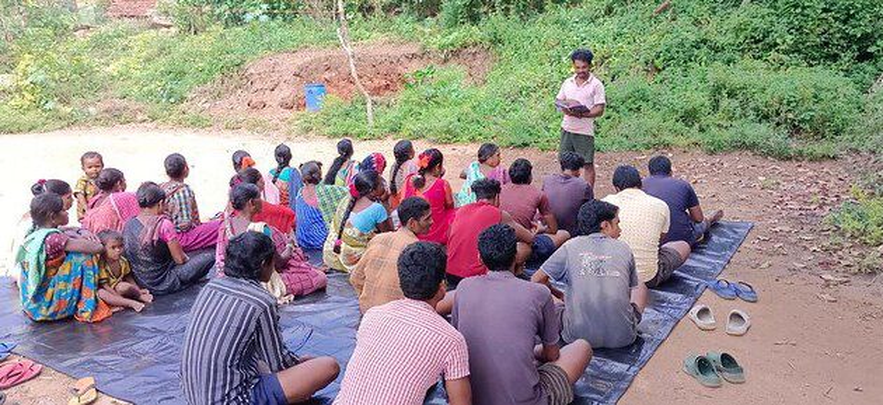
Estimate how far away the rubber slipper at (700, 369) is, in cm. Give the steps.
Edge pixels: (686, 359), (720, 384)
True size across the view ≈ 26.2 cm
Apparent size = √((720 - 686)² + (384 - 359)²) = 42 px
Focal length ≈ 720 px
Distance from the camera = focal length × true size / apparent size = 720 × 26.2 / 42 = 449.1 cm
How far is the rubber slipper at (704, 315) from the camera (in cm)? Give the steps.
Edge pixels: (689, 317), (715, 317)
True size across the view ≈ 18.0 cm
Apparent size = 715 - 689 = 26 px
Distance from the camera = focal length × true size / apparent size = 720 × 18.0 / 26 = 498.5 cm
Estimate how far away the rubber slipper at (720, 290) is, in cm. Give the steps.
Edge pixels: (711, 280), (735, 298)
True size across the view ≈ 23.2 cm
Apparent size = √((735 - 711)² + (298 - 280)²) = 30 px
Distance from the camera = focal length × true size / apparent size = 720 × 23.2 / 30 = 556.8 cm
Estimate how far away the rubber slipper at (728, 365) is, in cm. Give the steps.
Edge pixels: (715, 352), (739, 383)
True size across the view ≈ 24.4 cm
Apparent size = √((739 - 715)² + (383 - 352)²) = 39 px
Distance from the camera = focal length × true size / apparent size = 720 × 24.4 / 39 = 450.5 cm
